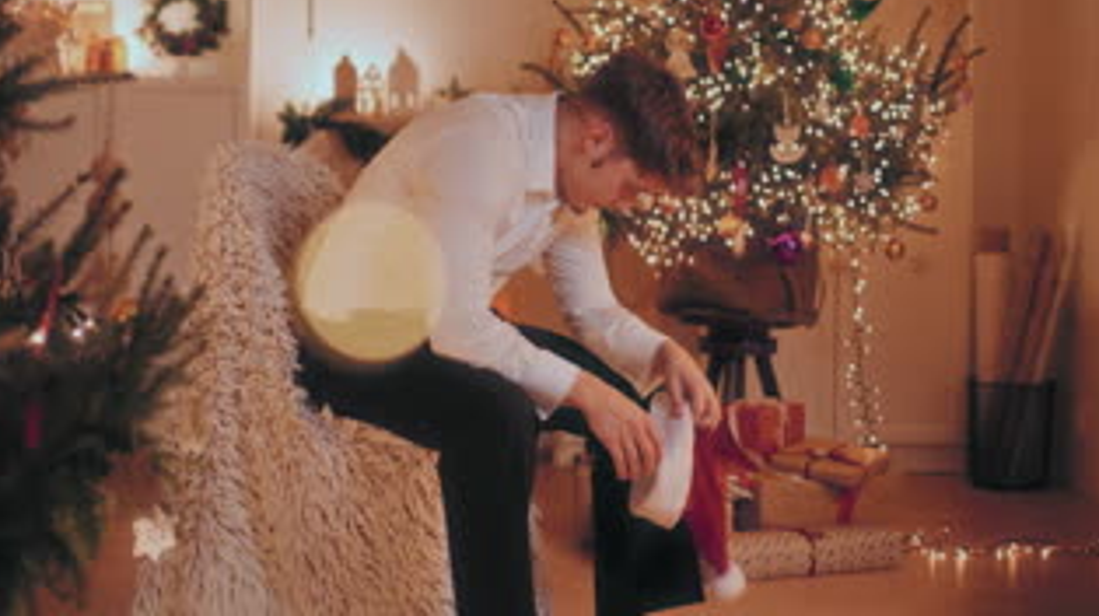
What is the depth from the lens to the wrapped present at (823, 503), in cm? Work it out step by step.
Edges: (758, 487), (896, 491)
Physical size across the view ≈ 31.2 cm
Size in the image = √((896 − 758)² + (491 − 487)²) = 138 px
Focal length ≈ 1720 px
Depth = focal length × physical size / size in the image = 1720 × 31.2 / 138 = 388.9 cm
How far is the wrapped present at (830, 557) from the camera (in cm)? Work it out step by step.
Edges: (734, 556), (907, 549)
Physical size across the view ≈ 37.0 cm
Size in the image = √((907 − 734)² + (556 − 549)²) = 173 px
Depth = focal length × physical size / size in the image = 1720 × 37.0 / 173 = 367.9 cm
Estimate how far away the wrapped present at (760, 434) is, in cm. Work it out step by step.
Edges: (726, 429), (805, 429)
Physical size across the view ≈ 17.9 cm
Size in the image = 805 − 726 = 79 px
Depth = focal length × physical size / size in the image = 1720 × 17.9 / 79 = 389.7 cm
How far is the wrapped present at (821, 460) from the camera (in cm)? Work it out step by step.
Edges: (774, 456), (884, 471)
Physical size across the view ≈ 25.3 cm
Size in the image = √((884 − 774)² + (471 − 456)²) = 111 px
Depth = focal length × physical size / size in the image = 1720 × 25.3 / 111 = 392.0 cm
